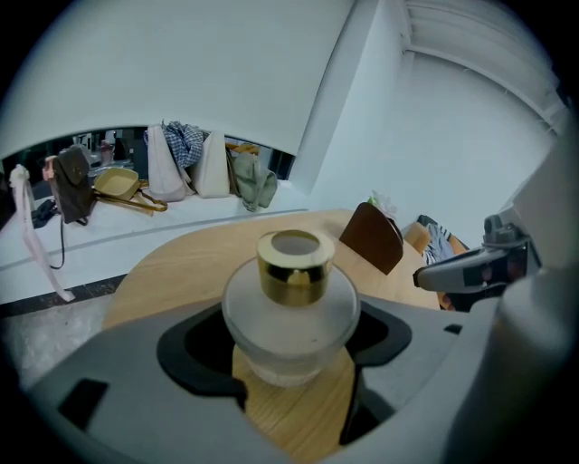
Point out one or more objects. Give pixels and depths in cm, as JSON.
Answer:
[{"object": "container", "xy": [288, 307], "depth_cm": 6.5}, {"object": "gold cap", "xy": [292, 268], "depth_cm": 5.7}]

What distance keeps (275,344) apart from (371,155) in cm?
188.0

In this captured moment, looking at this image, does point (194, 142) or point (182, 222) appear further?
point (182, 222)

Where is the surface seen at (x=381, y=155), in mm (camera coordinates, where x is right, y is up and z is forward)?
(1158, 938, 1410)

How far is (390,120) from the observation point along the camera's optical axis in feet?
3.95

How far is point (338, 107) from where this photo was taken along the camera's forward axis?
2.254ft

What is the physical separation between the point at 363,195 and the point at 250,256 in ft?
5.98

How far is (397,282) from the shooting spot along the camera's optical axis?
0.28 m

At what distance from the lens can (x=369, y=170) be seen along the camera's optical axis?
153.4 cm

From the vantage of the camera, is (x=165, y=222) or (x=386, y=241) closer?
(x=386, y=241)

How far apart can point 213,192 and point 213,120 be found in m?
0.34

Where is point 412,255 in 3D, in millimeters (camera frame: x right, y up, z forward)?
(546, -113, 485)

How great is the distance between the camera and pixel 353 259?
1.002 feet

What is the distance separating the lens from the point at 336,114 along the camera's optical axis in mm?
710

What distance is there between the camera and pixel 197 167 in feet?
1.32

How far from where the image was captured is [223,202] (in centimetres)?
51.8

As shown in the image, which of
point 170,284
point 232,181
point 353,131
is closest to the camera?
point 170,284

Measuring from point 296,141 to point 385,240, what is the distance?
879 mm
